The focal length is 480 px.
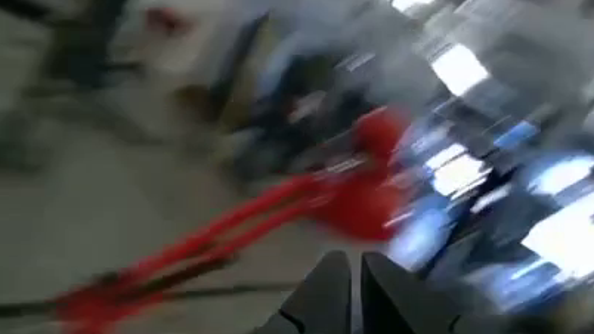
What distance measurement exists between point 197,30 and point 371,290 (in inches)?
135.14

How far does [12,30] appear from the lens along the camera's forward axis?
2532mm

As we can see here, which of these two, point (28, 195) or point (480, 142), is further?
point (480, 142)

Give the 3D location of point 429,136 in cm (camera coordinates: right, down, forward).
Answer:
(91.0, -20.6, 327.4)

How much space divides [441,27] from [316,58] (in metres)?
0.850

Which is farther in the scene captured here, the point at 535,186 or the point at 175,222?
the point at 535,186

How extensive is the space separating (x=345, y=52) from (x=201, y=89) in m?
1.030

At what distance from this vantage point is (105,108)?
10.590 feet

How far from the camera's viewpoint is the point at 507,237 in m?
3.139

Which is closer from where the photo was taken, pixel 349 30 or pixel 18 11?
pixel 18 11

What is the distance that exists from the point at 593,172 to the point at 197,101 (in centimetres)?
269.5

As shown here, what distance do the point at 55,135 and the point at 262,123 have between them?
4.318ft

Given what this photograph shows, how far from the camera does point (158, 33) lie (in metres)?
3.296

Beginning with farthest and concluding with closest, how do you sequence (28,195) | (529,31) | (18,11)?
(529,31) → (18,11) → (28,195)

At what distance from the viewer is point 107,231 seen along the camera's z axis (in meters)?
2.273

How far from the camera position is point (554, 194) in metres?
3.087

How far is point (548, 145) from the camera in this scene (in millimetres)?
3082

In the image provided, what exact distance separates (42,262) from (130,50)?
1.807m

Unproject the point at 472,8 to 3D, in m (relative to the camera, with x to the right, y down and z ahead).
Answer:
(1.143, -1.033, 3.114)

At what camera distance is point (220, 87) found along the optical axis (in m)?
3.389

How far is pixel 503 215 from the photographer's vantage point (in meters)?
3.134

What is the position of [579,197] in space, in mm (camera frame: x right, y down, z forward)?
(1852, 198, 3061)

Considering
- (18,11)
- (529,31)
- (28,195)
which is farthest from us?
(529,31)
